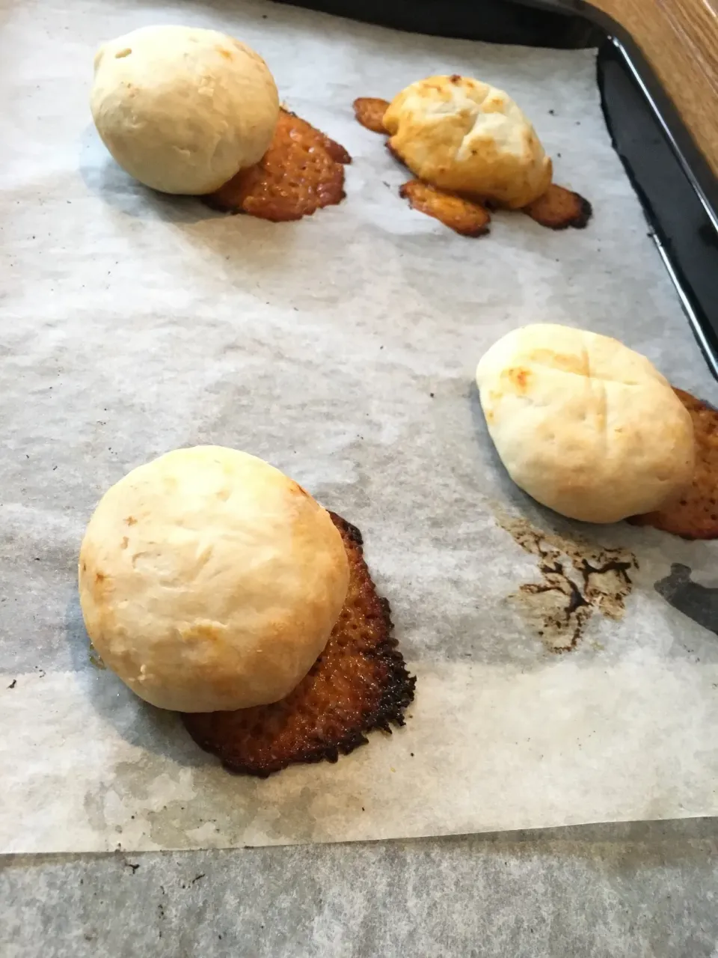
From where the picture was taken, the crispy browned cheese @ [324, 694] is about 36.4cm away.
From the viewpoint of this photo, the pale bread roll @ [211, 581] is 33.4cm away.
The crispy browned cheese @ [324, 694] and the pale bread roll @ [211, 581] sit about 5.8cm from each other.
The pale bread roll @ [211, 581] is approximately 7.9cm in width.
